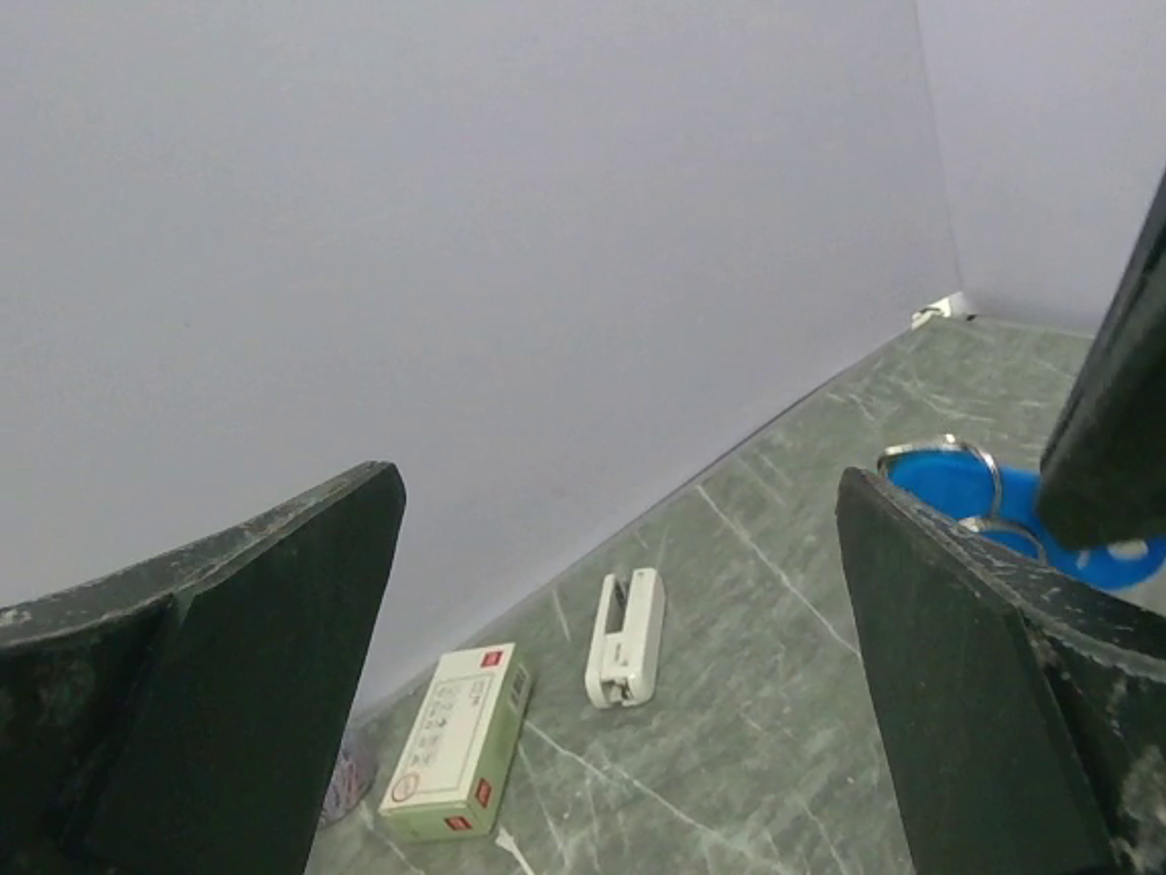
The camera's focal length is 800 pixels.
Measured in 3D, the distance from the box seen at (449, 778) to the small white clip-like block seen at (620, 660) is 116 mm.
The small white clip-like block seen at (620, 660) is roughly 41 mm across.
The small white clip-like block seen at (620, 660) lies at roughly 484 mm from the camera.
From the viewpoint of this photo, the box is 436 mm away.
